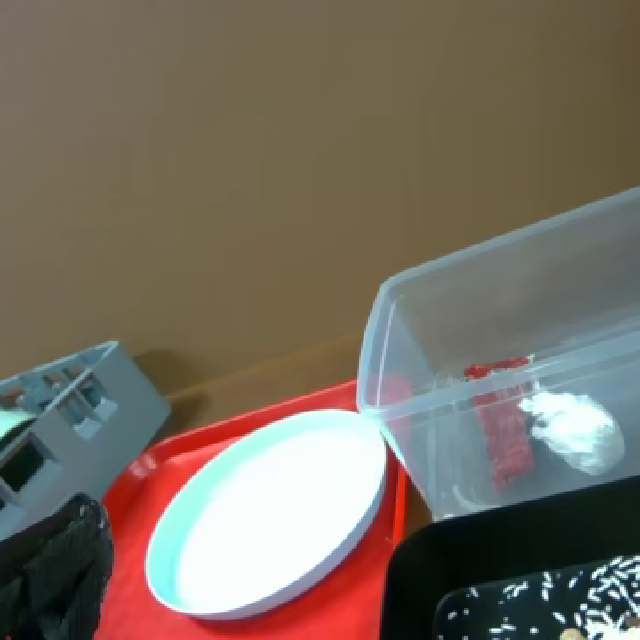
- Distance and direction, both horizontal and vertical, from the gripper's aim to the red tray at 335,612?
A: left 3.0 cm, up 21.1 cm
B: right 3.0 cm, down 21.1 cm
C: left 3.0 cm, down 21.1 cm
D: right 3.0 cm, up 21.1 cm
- C: left 3.0 cm, down 21.1 cm
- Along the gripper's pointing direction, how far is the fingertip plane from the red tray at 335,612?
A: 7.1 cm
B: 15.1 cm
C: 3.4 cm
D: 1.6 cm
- B: 15.1 cm
